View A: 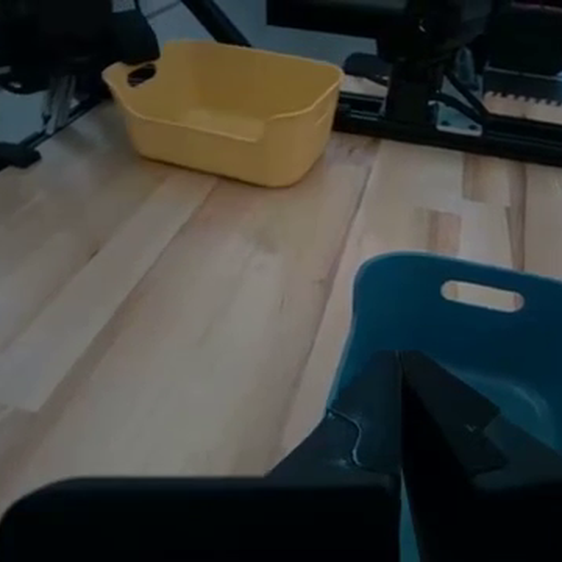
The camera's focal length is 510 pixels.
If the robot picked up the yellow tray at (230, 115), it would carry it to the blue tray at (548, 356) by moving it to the right in the frame.
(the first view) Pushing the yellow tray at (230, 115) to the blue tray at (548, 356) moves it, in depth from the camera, closer
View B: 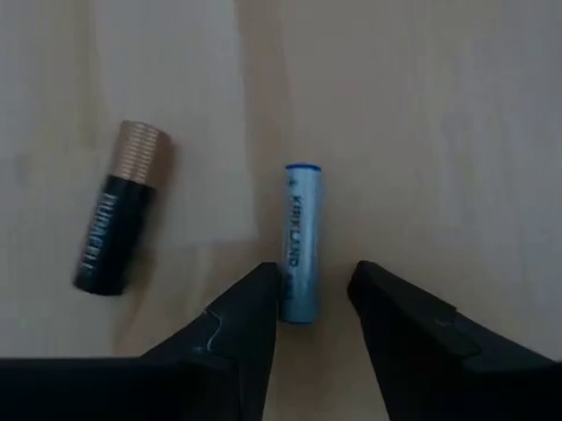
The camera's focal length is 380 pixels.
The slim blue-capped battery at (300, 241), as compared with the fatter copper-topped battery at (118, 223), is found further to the right in the image.
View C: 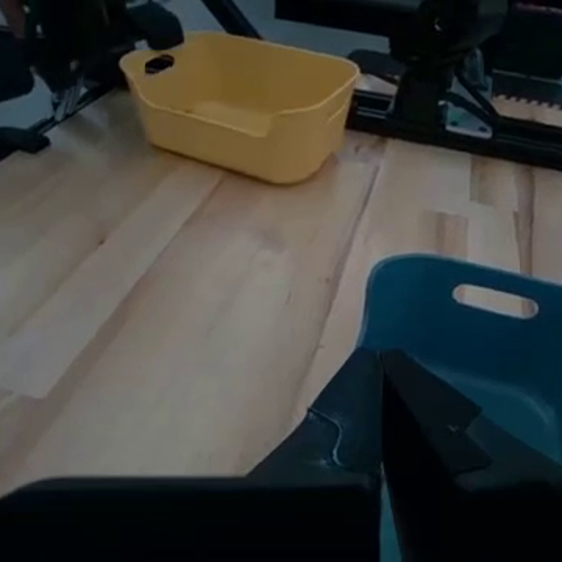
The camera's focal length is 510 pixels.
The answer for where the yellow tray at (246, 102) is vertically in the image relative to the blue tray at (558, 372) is up.
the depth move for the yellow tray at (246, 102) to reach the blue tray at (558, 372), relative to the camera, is closer
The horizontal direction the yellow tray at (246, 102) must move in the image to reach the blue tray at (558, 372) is right.
